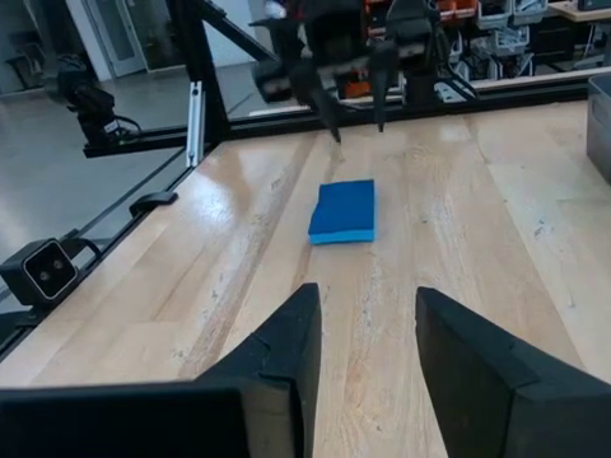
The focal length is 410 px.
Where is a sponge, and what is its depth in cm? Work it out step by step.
Location: (346, 211)
Opposite edges: (312, 214), (376, 210)
Span in pixels = √((376 − 312)² + (214 − 210)²) = 64 px
Actual span ≈ 6.6 cm
Distance from the camera = focal length × actual span / span in pixels = 410 × 6.6 / 64 = 42.3 cm
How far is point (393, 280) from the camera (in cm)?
33.7
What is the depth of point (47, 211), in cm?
266.2
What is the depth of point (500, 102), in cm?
65.5
